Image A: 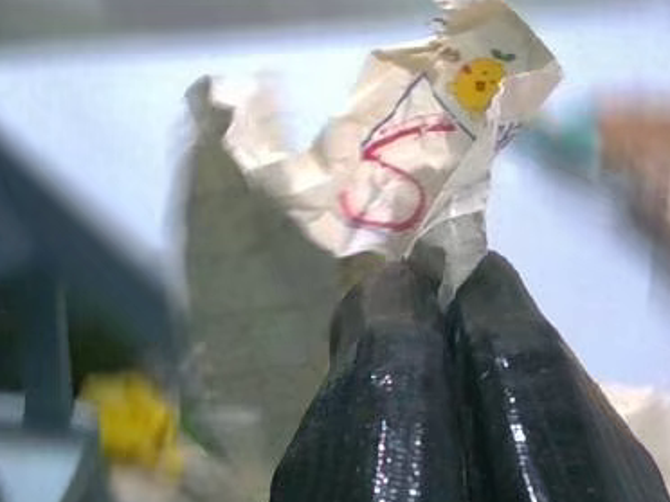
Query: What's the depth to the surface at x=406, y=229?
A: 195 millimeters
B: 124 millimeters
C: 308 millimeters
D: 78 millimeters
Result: B
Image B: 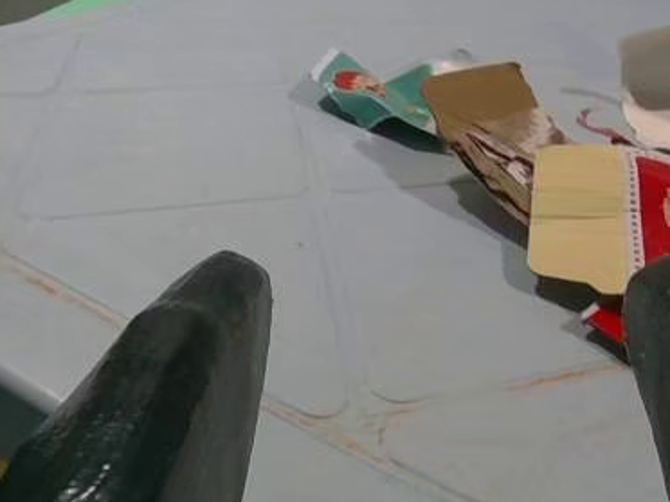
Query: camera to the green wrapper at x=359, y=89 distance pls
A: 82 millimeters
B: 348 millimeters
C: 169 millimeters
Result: B
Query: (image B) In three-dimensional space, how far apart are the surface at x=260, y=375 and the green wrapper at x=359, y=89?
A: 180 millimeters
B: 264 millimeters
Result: B
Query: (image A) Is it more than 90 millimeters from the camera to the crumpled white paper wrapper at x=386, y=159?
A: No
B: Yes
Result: B
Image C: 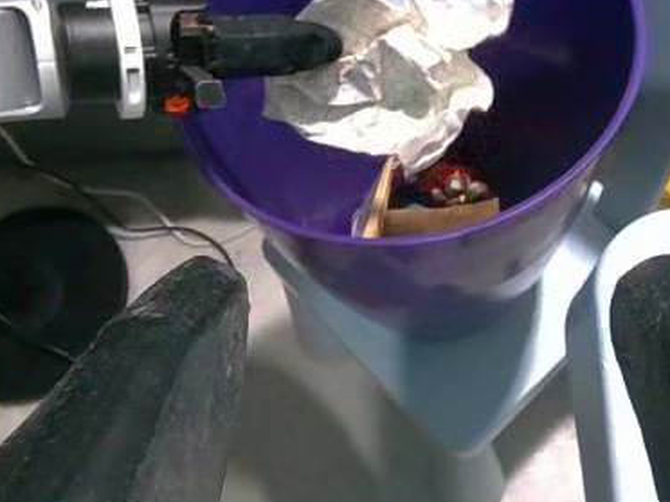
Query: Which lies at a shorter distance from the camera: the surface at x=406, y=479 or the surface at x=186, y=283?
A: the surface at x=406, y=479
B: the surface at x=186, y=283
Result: B
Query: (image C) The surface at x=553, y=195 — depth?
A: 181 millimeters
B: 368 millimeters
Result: B
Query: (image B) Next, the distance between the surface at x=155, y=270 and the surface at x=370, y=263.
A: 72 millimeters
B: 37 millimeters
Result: A
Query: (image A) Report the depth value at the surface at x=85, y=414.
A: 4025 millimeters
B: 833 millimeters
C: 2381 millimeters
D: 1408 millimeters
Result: B
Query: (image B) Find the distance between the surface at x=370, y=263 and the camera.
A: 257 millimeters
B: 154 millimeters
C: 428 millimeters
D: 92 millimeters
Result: A
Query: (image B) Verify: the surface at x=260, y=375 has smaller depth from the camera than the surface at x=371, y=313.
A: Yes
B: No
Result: A
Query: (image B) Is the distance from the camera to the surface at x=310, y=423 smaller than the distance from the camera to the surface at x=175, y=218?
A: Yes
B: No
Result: A
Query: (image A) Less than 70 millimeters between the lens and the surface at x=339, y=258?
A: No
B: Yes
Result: A
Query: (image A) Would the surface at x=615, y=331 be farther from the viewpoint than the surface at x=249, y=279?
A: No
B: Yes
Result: B
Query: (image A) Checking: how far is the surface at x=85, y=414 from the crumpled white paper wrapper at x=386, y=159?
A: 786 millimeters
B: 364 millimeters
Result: A
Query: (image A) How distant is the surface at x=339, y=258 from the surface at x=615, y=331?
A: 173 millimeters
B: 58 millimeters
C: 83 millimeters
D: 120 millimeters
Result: D
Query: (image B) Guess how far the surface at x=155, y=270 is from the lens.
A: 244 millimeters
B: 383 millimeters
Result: A
